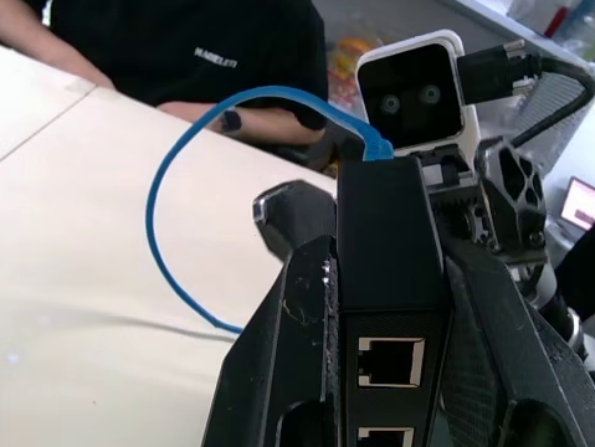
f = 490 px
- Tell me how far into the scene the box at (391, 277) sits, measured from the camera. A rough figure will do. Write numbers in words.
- Eight centimetres
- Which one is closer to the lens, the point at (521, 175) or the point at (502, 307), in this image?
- The point at (502, 307)
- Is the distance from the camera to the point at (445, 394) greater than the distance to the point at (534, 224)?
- No
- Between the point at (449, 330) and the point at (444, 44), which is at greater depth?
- The point at (444, 44)
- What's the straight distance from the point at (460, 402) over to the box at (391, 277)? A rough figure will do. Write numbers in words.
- Two centimetres
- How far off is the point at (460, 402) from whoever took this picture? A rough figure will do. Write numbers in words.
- Seven centimetres
